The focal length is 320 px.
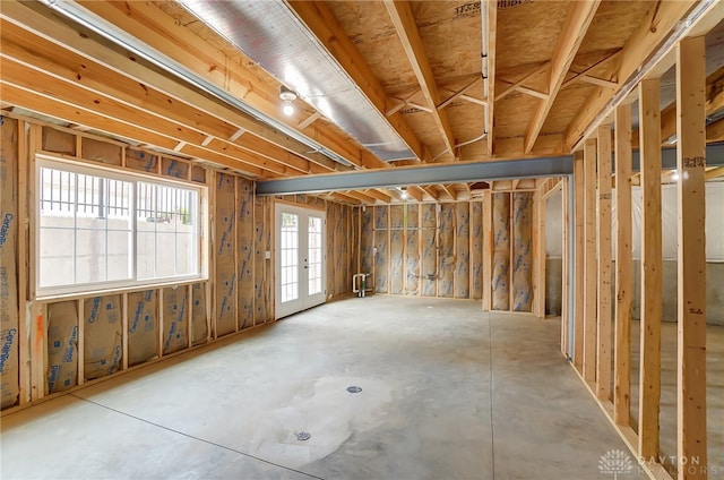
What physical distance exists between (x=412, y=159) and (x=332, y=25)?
2.49m

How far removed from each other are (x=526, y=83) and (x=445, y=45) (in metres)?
0.82

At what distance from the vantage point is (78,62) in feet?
7.06

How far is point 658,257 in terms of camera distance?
190cm

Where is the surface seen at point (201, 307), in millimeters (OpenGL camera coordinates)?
(-2167, -911, -4367)

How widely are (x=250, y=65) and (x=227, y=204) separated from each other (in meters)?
2.87

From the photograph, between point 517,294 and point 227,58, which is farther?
point 517,294

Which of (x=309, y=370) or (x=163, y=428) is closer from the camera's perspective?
(x=163, y=428)

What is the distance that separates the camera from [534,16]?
5.74 ft

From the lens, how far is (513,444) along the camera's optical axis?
86.2 inches

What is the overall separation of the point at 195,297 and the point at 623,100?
4815 mm

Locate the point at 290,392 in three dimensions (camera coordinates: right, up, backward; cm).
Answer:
(-66, -140, -297)

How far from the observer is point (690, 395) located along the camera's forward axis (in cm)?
157

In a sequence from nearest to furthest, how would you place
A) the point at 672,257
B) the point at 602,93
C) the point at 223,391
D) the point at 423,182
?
the point at 602,93, the point at 223,391, the point at 423,182, the point at 672,257

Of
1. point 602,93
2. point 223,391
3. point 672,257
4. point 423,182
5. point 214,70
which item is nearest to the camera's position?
point 214,70

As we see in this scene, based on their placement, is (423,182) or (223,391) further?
(423,182)

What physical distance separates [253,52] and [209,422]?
256 centimetres

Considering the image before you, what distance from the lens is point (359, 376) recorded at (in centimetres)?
334

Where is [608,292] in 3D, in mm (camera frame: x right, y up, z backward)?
(2124, -454, -2785)

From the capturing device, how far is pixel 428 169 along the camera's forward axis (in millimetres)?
4074

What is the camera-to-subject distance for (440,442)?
2.22m

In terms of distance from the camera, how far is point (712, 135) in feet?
10.6

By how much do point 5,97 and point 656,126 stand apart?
441cm
